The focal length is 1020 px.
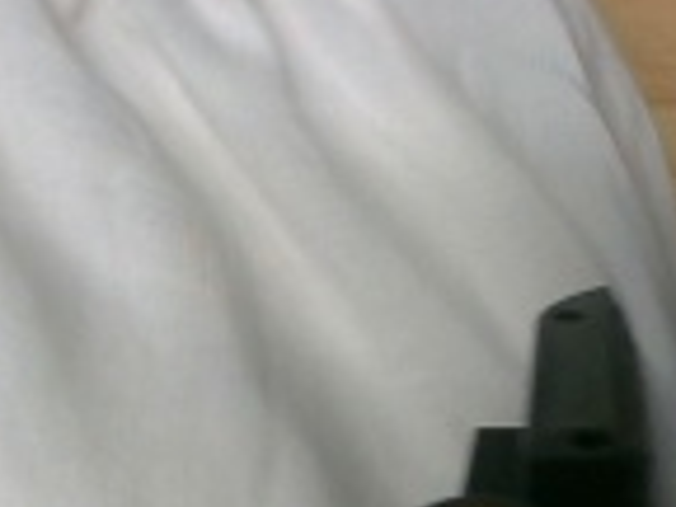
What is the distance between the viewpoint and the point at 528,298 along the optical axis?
0.352ft

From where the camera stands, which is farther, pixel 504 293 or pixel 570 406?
pixel 504 293

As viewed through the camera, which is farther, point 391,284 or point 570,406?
point 391,284

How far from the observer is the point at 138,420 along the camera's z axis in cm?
10.7

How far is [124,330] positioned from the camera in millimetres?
114

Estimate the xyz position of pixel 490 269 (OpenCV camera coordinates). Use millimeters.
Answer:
(17, 2, 111)

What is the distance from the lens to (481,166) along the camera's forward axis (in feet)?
0.392

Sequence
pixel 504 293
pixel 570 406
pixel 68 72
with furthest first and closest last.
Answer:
pixel 68 72 > pixel 504 293 > pixel 570 406

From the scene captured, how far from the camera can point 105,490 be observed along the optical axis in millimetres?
104

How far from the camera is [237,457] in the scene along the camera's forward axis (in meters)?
0.103

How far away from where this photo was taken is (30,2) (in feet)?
0.499

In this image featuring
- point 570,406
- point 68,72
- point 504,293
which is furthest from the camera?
point 68,72

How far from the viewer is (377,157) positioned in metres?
0.125

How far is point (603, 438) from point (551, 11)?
72 mm

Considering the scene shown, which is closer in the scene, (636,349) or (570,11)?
(636,349)

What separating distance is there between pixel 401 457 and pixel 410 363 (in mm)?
11

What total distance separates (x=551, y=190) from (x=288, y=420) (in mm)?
38

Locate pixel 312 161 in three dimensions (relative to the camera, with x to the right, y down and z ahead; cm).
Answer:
(-0.2, -1.1, 12.7)

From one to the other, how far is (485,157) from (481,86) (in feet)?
0.038

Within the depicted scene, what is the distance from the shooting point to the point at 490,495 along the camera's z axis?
0.260 ft

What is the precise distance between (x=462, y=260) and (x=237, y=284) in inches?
0.97

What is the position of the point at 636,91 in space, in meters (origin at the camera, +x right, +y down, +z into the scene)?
(0.037, -0.020, 0.125)

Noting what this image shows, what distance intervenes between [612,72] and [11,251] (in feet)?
0.237
